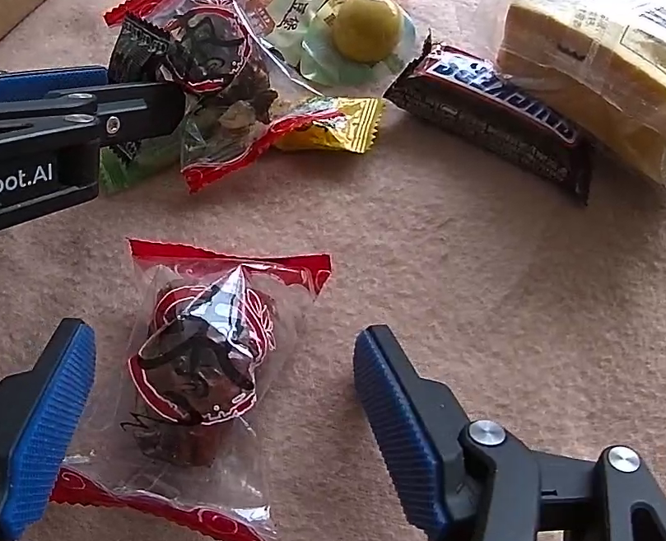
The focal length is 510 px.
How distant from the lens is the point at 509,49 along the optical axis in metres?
0.15

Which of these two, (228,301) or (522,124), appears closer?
(228,301)

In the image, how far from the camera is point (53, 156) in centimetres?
9.1

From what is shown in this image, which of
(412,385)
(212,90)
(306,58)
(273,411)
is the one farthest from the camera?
(306,58)

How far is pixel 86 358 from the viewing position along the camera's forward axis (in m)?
0.10

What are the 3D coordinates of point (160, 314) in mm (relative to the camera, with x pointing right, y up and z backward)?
(-38, -10, -109)

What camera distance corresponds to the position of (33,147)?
0.276 feet

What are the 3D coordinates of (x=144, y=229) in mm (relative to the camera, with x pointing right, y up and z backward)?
(-61, 13, -156)

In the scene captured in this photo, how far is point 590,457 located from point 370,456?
6.1 centimetres

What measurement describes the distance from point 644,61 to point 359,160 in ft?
0.33

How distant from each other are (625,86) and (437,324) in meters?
0.09

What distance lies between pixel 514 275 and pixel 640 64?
72 mm

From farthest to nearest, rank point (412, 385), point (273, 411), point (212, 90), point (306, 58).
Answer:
point (306, 58) > point (212, 90) > point (273, 411) > point (412, 385)

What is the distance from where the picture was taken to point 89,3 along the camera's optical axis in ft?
0.74

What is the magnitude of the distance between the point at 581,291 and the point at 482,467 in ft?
0.28

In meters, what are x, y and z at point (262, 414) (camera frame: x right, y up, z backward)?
(-0.017, -0.037, -0.127)

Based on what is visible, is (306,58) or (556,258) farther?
(306,58)

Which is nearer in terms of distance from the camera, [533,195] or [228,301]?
[228,301]

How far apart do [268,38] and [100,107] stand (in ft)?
0.30

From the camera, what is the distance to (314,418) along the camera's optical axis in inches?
4.99

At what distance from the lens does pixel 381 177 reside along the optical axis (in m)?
0.16

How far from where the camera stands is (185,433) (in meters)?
0.10

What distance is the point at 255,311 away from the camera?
116 millimetres
